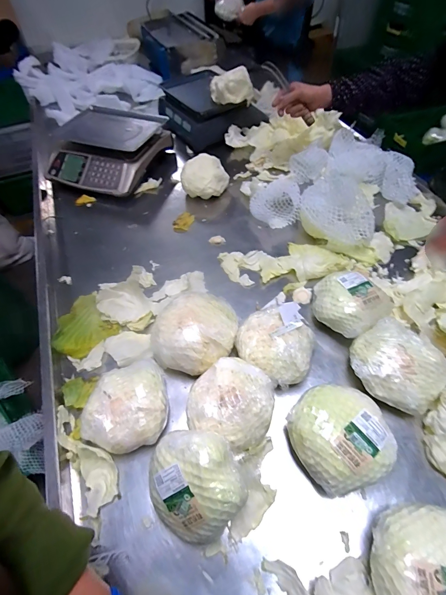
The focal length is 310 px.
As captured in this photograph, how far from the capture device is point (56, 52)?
1649 millimetres

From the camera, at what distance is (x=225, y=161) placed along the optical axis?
118.9 centimetres

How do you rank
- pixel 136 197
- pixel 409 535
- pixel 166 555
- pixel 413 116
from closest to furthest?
pixel 409 535, pixel 166 555, pixel 136 197, pixel 413 116

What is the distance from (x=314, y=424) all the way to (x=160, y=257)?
57.3 cm

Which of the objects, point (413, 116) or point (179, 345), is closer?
point (179, 345)

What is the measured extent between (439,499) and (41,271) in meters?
1.002

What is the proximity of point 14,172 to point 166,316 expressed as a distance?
208.3cm

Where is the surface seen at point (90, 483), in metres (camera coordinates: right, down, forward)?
(-0.226, 0.316, 0.522)

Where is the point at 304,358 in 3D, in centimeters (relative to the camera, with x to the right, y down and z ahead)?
(15.3, 11.4, 57.5)

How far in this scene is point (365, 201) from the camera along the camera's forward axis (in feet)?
2.545

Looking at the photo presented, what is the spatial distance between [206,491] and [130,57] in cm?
208.2

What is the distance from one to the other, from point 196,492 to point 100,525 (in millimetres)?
200

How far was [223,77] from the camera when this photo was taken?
1.021 m

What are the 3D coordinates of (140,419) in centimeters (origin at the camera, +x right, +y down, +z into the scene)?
(-14.1, 20.9, 52.6)

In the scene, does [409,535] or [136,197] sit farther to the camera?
[136,197]

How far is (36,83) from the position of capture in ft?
5.016

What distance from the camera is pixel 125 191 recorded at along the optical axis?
39.44 inches

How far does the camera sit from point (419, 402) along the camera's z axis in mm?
528

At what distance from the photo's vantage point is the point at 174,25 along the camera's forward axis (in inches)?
63.87

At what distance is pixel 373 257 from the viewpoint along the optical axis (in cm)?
78.7

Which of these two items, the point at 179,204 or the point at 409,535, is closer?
the point at 409,535

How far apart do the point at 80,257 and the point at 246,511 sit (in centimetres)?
73.3

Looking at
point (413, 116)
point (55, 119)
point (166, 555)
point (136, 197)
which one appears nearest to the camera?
point (166, 555)
